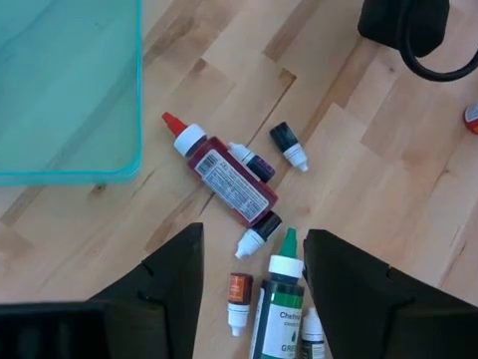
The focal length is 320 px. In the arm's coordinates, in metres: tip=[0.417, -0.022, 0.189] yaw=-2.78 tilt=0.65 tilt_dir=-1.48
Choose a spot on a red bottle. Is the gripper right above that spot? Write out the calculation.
Red bottle: pixel (247, 194)
Spot straight below the gripper: (200, 260)
Offset right in the picture ≈ 0.032 m
Offset up in the picture ≈ 0.050 m
Picture right, in the arm's axes = (cos(yaw), sin(yaw)) = (cos(-2.78), sin(-2.78)) = (-0.935, -0.354)
Picture up, in the arm's axes = (-sin(yaw), cos(yaw)) = (0.354, -0.935)
Move = offset right * picture right + offset up * picture up = 0.032 * (-0.935, -0.354) + 0.050 * (0.354, -0.935) = (-0.012, -0.058) m
Goal = tip + move = (0.417, -0.022) + (-0.012, -0.058) = (0.405, -0.080) m
Distance to move = sqrt((-0.012)^2 + (-0.058)^2) = 0.059 m
Lined up (within 0.02 m)? 0.059 >= 0.02, so no
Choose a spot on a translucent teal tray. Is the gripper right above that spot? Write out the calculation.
Translucent teal tray: pixel (25, 65)
Spot straight below the gripper: (200, 260)
Offset right in the picture ≈ -0.162 m
Offset up in the picture ≈ 0.170 m
Picture right, in the arm's axes = (cos(yaw), sin(yaw)) = (cos(-2.78), sin(-2.78)) = (-0.935, -0.354)
Picture up, in the arm's axes = (-sin(yaw), cos(yaw)) = (0.354, -0.935)
Move = offset right * picture right + offset up * picture up = -0.162 * (-0.935, -0.354) + 0.170 * (0.354, -0.935) = (0.212, -0.102) m
Goal = tip + move = (0.417, -0.022) + (0.212, -0.102) = (0.629, -0.124) m
Distance to move = sqrt(0.212^2 + (-0.102)^2) = 0.235 m
Lined up (within 0.02 m)? 0.235 >= 0.02, so no
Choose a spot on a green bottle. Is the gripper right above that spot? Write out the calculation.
Green bottle: pixel (278, 317)
Spot straight below the gripper: (200, 260)
Offset right in the picture ≈ 0.055 m
Offset up in the picture ≈ -0.043 m
Picture right, in the arm's axes = (cos(yaw), sin(yaw)) = (cos(-2.78), sin(-2.78)) = (-0.935, -0.354)
Picture up, in the arm's axes = (-sin(yaw), cos(yaw)) = (0.354, -0.935)
Move = offset right * picture right + offset up * picture up = 0.055 * (-0.935, -0.354) + (-0.043) * (0.354, -0.935) = (-0.067, 0.021) m
Goal = tip + move = (0.417, -0.022) + (-0.067, 0.021) = (0.350, -0.001) m
Distance to move = sqrt((-0.067)^2 + 0.021^2) = 0.070 m
Lined up (within 0.02 m)? 0.070 >= 0.02, so no
